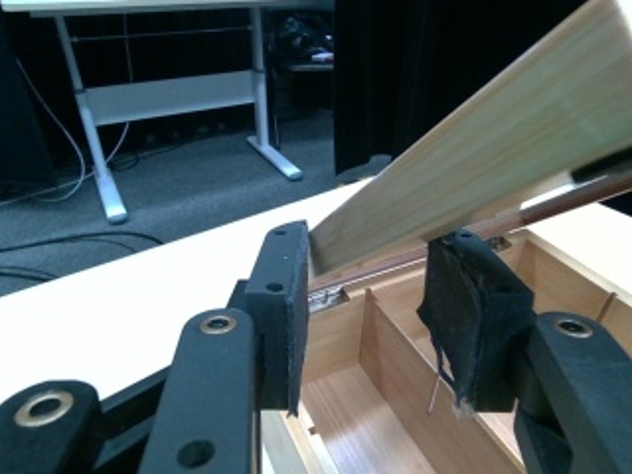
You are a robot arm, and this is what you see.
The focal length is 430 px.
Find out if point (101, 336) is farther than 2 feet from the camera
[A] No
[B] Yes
A
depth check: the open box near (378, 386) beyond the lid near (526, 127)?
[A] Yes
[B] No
A
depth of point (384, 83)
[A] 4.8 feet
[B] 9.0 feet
A
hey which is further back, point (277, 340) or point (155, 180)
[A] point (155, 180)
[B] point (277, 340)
A
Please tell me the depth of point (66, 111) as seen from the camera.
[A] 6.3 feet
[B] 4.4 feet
A
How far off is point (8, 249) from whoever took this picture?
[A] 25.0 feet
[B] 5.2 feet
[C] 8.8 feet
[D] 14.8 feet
B
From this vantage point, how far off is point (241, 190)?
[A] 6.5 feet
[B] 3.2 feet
A
